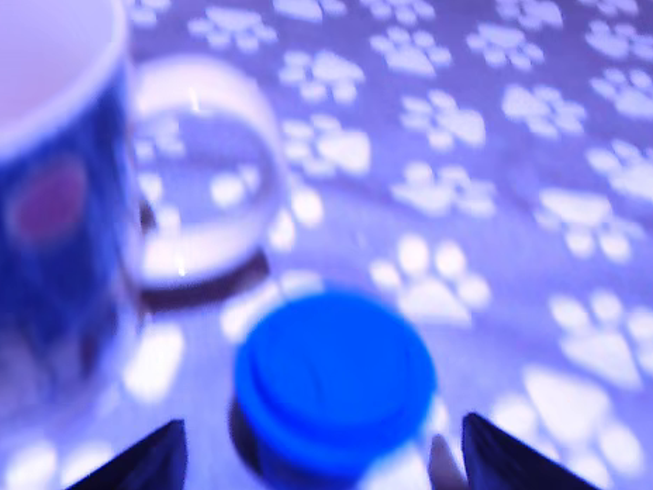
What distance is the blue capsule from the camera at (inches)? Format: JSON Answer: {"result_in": 4.3}
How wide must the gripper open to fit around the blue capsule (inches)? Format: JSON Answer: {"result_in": 1.4}
